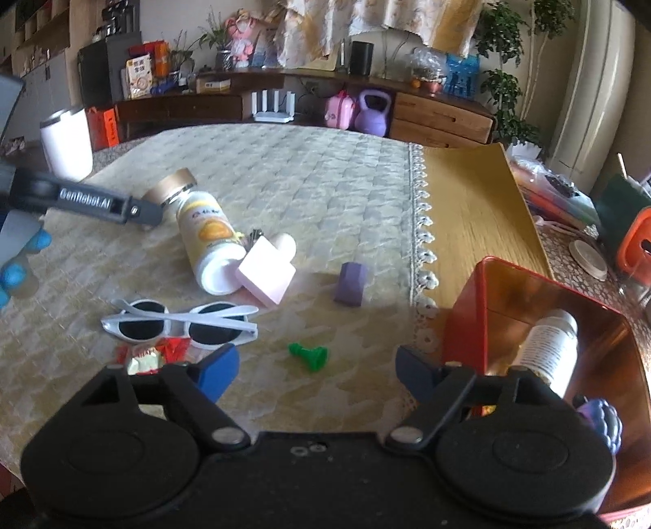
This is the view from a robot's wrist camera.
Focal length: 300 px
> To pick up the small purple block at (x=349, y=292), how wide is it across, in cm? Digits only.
2.1
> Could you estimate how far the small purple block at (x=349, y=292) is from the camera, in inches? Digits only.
9.4
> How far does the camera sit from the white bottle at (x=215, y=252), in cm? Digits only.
21.0
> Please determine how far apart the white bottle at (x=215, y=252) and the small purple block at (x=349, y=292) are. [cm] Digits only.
10.7
